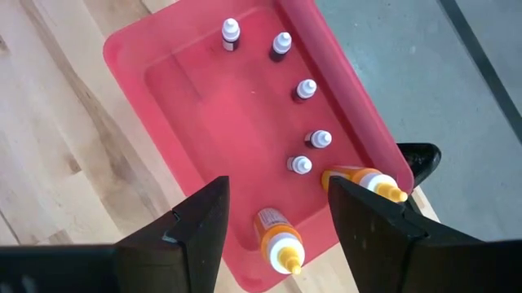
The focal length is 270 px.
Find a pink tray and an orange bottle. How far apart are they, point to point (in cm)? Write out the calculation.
Pink tray: pixel (225, 122), depth ≈ 29.4 cm
Orange bottle: pixel (376, 181), depth ≈ 20.9 cm
Difference in the image plane ≈ 14.0 cm
Depth difference = 29.4 - 20.9 = 8.5 cm
Total distance = √(difference in the image plane² + depth difference²) = √(14.0² + 8.5²) = 16.4 cm
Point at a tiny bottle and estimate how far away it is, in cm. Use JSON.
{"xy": [231, 31], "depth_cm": 25.5}
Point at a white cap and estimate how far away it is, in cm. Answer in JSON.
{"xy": [281, 45], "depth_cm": 26.2}
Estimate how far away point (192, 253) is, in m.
0.065
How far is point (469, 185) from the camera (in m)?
1.263
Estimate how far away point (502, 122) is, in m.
1.299
